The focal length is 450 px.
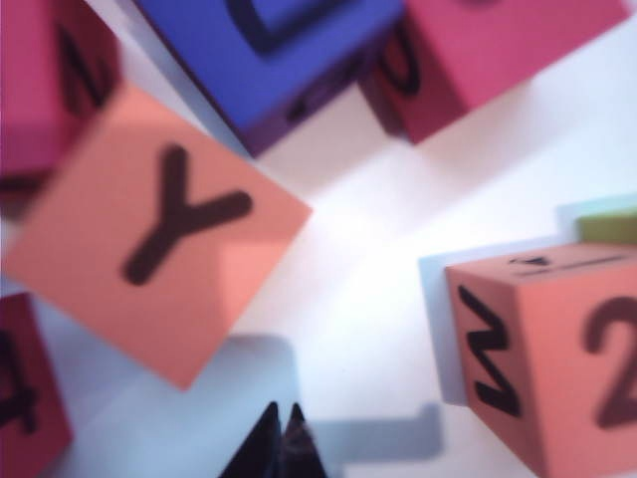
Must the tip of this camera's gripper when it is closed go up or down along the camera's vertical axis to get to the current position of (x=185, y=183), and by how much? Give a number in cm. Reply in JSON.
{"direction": "up", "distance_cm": 5.1}

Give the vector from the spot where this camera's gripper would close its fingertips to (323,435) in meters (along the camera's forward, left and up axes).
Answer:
(0.061, -0.008, -0.029)

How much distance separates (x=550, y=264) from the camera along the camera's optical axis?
0.430ft

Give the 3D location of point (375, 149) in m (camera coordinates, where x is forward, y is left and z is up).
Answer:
(0.158, -0.017, 0.032)

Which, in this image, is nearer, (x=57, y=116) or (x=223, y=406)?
(x=57, y=116)

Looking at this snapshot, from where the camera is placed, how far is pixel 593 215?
0.521 feet

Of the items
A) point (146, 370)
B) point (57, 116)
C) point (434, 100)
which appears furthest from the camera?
point (146, 370)

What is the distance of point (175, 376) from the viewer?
0.332ft

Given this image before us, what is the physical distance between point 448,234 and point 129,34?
0.415 ft

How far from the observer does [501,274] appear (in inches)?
5.01

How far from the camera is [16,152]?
0.101 meters

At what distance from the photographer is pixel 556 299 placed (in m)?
0.111

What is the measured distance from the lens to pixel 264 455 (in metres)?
0.080

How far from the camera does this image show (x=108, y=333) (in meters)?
0.100

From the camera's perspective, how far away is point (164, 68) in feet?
0.493

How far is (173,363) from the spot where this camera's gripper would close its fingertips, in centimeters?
2.8

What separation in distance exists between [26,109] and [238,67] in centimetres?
4.8

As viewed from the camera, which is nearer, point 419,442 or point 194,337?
point 194,337

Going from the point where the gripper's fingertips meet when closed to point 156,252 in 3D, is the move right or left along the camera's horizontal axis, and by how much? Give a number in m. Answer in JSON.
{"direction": "left", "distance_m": 0.029}

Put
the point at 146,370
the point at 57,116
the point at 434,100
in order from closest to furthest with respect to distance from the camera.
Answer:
the point at 57,116 < the point at 434,100 < the point at 146,370

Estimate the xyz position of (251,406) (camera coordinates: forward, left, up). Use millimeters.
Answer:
(154, 26, -56)

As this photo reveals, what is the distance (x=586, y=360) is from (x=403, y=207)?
0.073m

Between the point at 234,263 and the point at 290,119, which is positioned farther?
the point at 290,119

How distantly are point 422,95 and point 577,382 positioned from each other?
0.084m

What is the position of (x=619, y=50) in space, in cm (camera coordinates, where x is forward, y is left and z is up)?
(16.7, -10.8, 7.0)

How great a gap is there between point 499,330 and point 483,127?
0.075 m

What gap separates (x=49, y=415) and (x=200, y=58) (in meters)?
0.116
